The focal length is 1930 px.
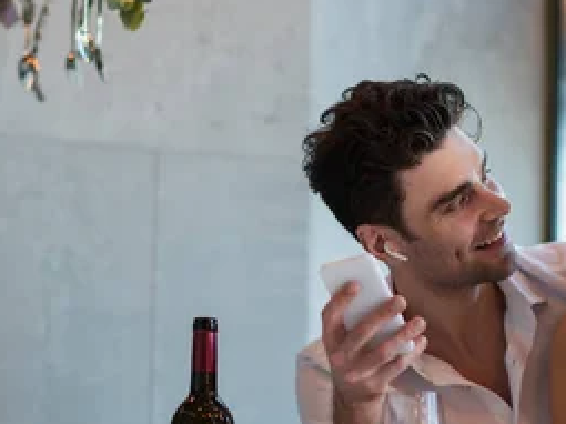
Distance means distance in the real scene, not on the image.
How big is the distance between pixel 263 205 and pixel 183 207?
0.20 meters

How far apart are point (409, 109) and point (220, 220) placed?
1.23m

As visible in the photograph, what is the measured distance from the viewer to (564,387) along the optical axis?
111 inches

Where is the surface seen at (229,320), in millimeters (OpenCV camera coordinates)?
(-118, 241, 4277)

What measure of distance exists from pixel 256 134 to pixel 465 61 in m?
0.92

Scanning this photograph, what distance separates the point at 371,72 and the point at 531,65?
565 mm

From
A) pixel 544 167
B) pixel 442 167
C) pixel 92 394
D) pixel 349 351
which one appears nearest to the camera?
pixel 349 351

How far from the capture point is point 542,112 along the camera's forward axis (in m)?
5.23

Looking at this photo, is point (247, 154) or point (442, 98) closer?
point (442, 98)

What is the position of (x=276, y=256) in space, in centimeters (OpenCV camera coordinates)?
(-1, 10, 436)

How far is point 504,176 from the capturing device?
202 inches

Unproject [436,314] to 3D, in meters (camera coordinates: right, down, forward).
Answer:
(0.25, 0.17, 3.13)

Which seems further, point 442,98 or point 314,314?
point 314,314

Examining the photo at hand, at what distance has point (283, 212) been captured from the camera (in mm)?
4370

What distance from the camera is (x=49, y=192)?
409 cm

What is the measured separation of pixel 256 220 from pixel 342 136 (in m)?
1.17

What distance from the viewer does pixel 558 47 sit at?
5237 mm

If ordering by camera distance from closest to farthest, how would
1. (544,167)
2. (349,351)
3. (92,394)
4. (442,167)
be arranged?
(349,351) → (442,167) → (92,394) → (544,167)

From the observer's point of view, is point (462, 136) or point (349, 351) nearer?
point (349, 351)

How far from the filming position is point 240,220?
14.2 ft

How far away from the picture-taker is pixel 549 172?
5217 millimetres

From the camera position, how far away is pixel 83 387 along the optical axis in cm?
410

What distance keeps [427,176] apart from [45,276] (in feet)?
4.02
